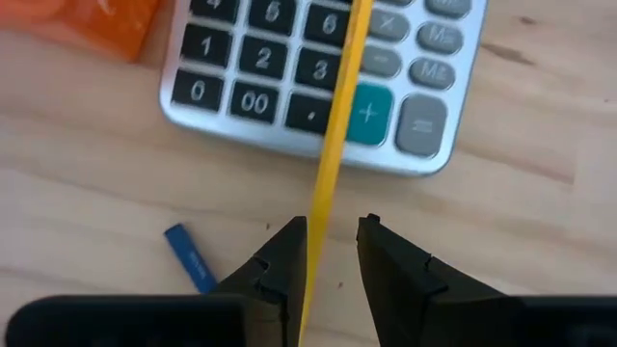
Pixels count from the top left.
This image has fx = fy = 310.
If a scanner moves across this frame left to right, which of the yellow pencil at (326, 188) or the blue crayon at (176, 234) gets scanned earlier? the blue crayon
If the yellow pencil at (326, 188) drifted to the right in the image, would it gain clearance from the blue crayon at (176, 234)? yes
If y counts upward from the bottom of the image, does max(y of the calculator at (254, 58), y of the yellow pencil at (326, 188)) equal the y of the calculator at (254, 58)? yes
